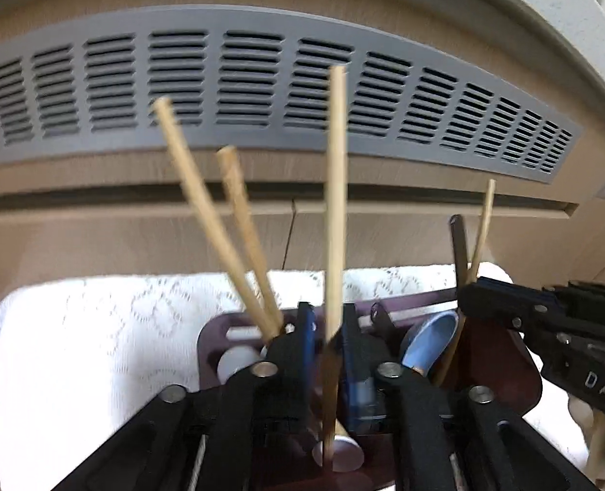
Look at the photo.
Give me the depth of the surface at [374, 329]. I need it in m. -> 0.142 meters.
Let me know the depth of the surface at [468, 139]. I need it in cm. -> 19.0 centimeters.
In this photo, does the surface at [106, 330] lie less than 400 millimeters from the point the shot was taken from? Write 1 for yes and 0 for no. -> 1
